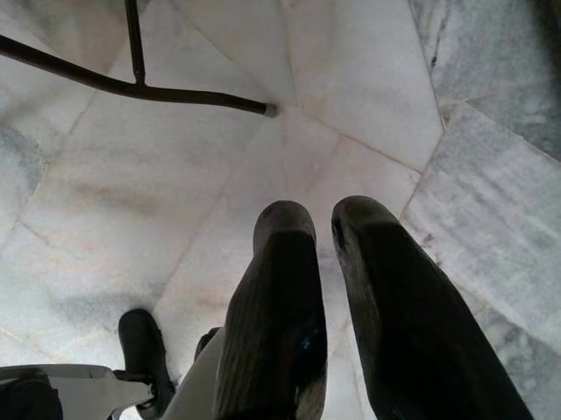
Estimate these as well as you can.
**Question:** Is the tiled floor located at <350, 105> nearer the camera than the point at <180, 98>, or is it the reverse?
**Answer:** The point at <180, 98>

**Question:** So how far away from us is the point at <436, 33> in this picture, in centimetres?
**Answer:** Roughly 69 cm

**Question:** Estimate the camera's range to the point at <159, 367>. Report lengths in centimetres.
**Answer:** Roughly 62 cm

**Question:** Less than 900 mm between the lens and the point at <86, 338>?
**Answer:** Yes

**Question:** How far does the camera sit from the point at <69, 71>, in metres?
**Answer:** Roughly 0.47 m

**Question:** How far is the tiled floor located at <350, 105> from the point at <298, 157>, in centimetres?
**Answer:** Roughly 14 cm

